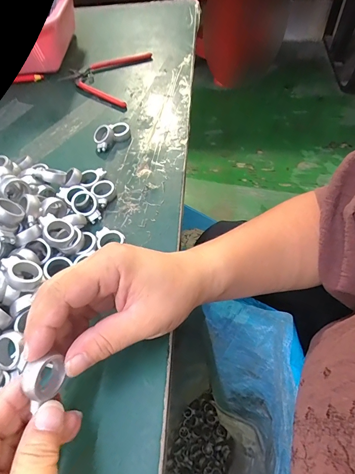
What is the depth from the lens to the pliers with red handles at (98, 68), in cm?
46.2
